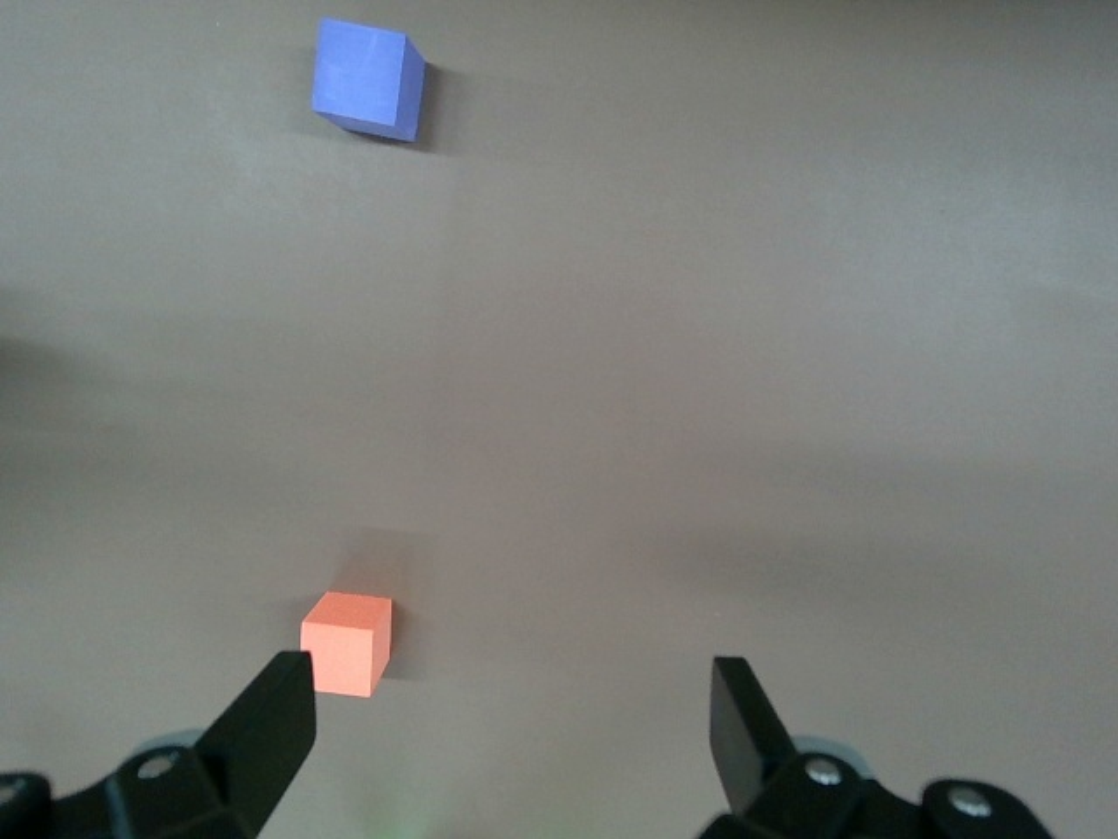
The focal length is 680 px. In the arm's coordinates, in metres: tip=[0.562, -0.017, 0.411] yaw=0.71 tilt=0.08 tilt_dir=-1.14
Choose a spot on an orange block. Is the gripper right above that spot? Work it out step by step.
Orange block: pixel (346, 642)
Where the gripper would land: (556, 398)
Gap right in the image ≈ -0.175 m
Gap up in the image ≈ -0.193 m
Image right, in the arm's axes = (cos(yaw), sin(yaw)) = (cos(0.71), sin(0.71)) = (0.758, 0.652)
Image up, in the arm's axes = (-sin(yaw), cos(yaw)) = (-0.652, 0.758)
Move = gap right × image right + gap up × image up = -0.175 × (0.758, 0.652) + (-0.193) × (-0.652, 0.758) = (-0.007, -0.260) m
New position = tip + move = (0.562, -0.017) + (-0.007, -0.260) = (0.555, -0.277) m
Length of the move = √((-0.007)² + (-0.260)²) = 0.260 m
Lined up (within 0.02 m)? 0.260 ≥ 0.02, so no
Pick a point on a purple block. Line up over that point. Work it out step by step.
Purple block: pixel (369, 79)
Where the gripper would land: (556, 398)
Gap right in the image ≈ -0.123 m
Gap up in the image ≈ 0.235 m
Image right, in the arm's axes = (cos(yaw), sin(yaw)) = (cos(0.71), sin(0.71)) = (0.758, 0.652)
Image up, in the arm's axes = (-sin(yaw), cos(yaw)) = (-0.652, 0.758)
Move = gap right × image right + gap up × image up = -0.123 × (0.758, 0.652) + 0.235 × (-0.652, 0.758) = (-0.246, 0.098) m
New position = tip + move = (0.562, -0.017) + (-0.246, 0.098) = (0.316, 0.081) m
Length of the move = √((-0.246)² + 0.098²) = 0.265 m
Lined up to begin with (within 0.02 m)? 0.265 ≥ 0.02, so no
